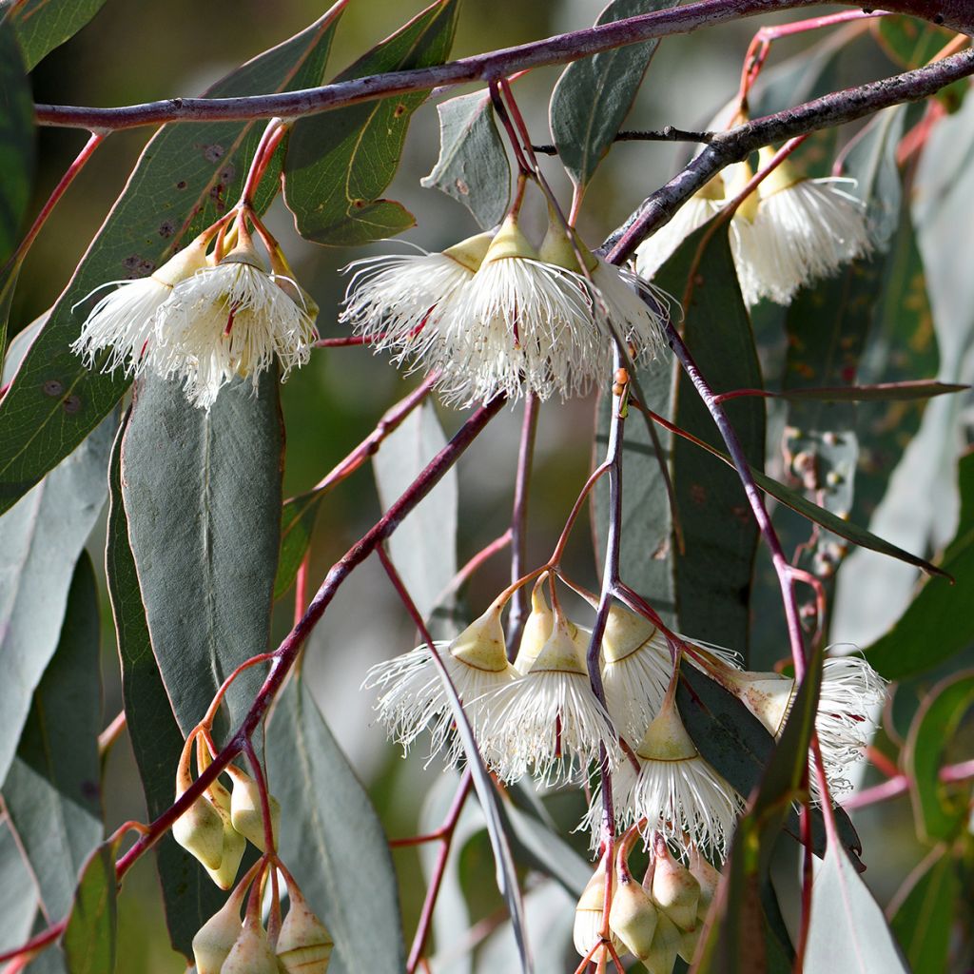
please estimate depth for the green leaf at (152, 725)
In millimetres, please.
About 328 mm.
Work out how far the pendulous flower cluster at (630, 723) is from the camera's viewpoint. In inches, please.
About 11.1 in.
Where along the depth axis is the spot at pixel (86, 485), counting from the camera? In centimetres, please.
About 37.1 cm.
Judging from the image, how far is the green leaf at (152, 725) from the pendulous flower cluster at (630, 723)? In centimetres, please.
About 9.9 cm.
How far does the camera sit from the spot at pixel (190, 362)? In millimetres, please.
About 298 mm.
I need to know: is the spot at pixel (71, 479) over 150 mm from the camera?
Yes.
